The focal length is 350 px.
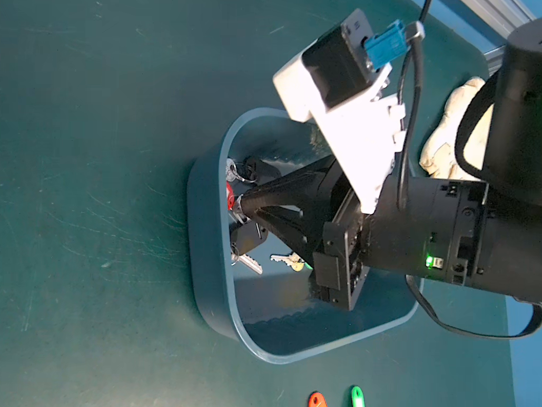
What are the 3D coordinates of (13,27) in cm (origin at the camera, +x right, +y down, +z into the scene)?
(-15.9, -10.1, 19.9)

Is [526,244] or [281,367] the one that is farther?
[281,367]

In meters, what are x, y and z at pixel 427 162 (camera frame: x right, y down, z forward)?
(0.208, -0.050, 0.526)

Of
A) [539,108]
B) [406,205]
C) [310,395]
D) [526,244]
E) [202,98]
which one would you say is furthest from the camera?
[310,395]

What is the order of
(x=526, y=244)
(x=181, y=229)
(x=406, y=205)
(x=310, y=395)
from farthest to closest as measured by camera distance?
(x=310, y=395), (x=181, y=229), (x=406, y=205), (x=526, y=244)

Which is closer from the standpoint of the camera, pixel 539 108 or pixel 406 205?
pixel 539 108

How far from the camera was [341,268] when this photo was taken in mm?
205

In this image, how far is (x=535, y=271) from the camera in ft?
0.580

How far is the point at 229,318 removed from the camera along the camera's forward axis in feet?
0.708

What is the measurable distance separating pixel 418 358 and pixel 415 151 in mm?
254

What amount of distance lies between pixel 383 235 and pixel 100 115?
0.639 feet

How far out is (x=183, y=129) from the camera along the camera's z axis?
0.274 m

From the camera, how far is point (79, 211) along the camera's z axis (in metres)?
0.214

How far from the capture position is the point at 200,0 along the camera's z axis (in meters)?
0.300

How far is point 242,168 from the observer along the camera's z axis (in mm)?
309

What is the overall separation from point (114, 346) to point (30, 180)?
113 mm

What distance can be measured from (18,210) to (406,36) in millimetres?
223

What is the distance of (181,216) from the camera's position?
264 millimetres

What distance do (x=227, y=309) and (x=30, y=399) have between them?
126 millimetres

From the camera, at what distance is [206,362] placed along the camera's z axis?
0.875ft

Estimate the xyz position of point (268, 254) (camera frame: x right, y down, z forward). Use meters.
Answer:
(-0.004, 0.044, 0.320)

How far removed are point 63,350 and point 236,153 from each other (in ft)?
0.605

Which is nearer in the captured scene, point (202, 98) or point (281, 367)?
point (202, 98)
